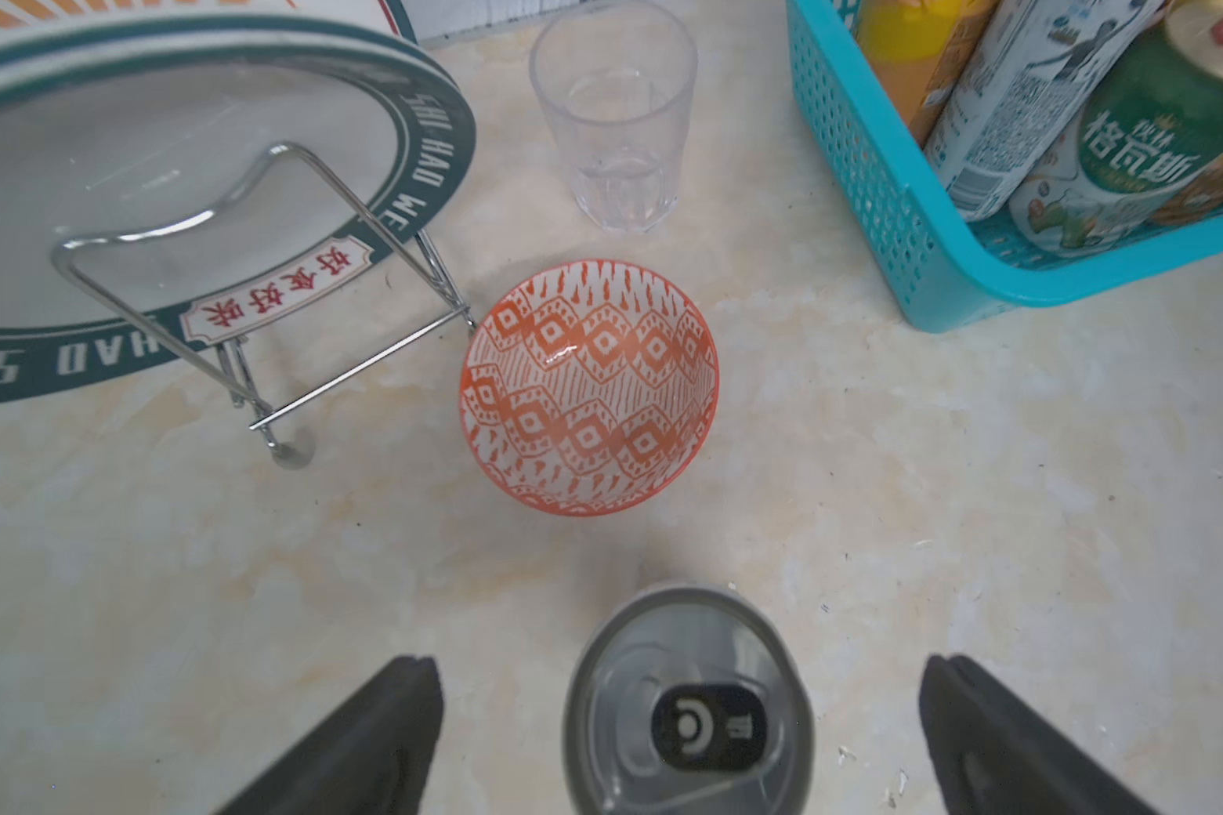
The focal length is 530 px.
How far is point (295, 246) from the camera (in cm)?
24.1
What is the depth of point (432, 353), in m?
0.30
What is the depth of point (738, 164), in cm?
34.1
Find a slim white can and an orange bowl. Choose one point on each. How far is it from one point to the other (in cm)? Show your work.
Slim white can: at (689, 688), depth ≈ 11.4 cm
Orange bowl: at (589, 389), depth ≈ 27.7 cm
Gap across the image ≈ 7.1 cm
Depth gap = 27.7 - 11.4 = 16.3 cm
Distance = √(gap across the image² + depth gap²) = √(7.1² + 16.3²) = 17.8 cm
